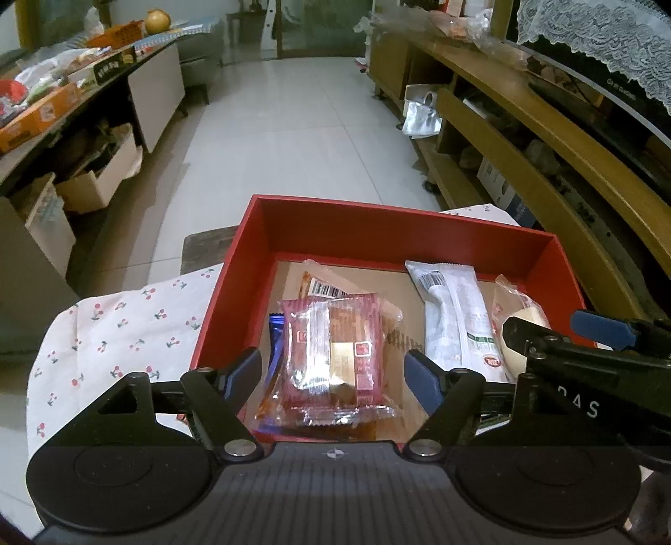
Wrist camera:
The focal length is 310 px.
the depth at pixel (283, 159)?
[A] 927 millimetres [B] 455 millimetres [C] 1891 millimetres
[A]
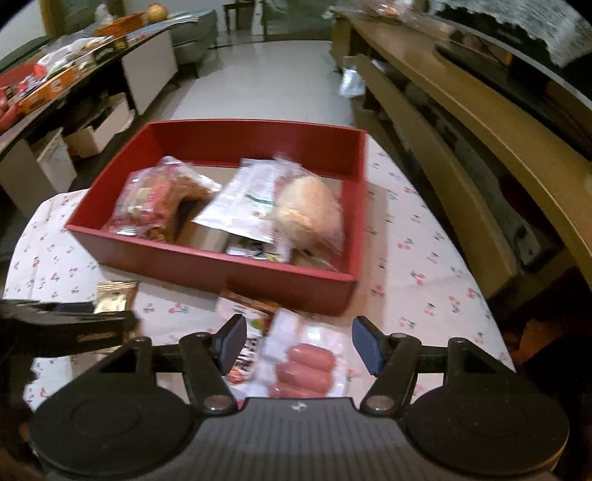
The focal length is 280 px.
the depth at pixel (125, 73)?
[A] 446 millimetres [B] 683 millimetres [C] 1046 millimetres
[B]
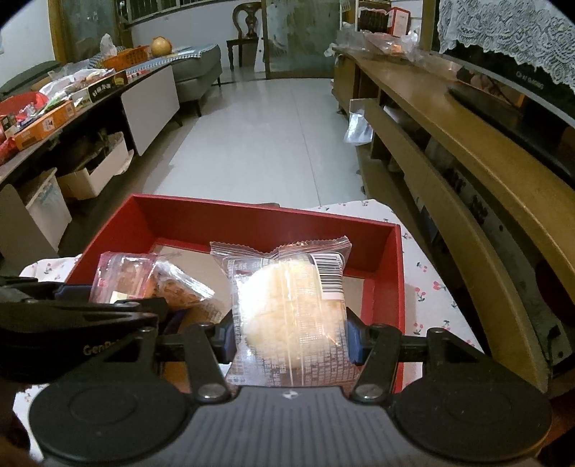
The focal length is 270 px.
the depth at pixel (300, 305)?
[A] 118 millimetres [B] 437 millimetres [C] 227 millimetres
[A]
